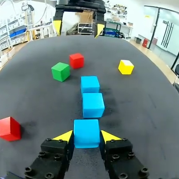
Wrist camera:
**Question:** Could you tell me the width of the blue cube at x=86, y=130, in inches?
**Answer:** 1.1in

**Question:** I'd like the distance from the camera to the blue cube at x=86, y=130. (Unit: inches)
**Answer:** 3.8in

